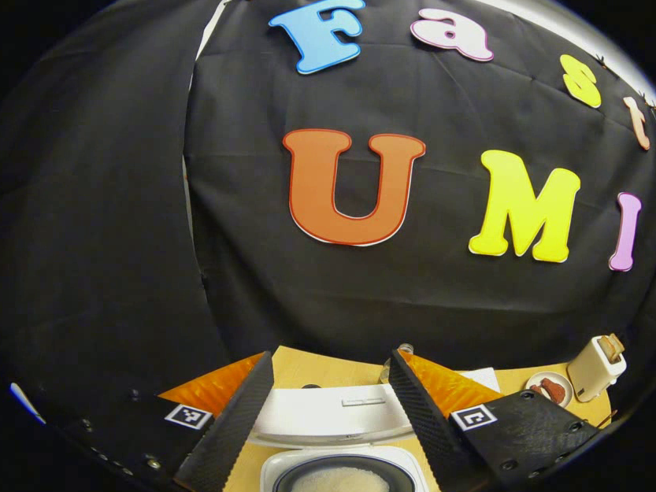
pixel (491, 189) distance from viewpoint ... 20.0 in
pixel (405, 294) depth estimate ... 24.4 in
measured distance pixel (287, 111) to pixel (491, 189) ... 22.0 in
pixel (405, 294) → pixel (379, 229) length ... 8.1 in
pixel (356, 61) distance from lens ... 18.7 in
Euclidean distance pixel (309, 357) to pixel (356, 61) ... 35.2 in
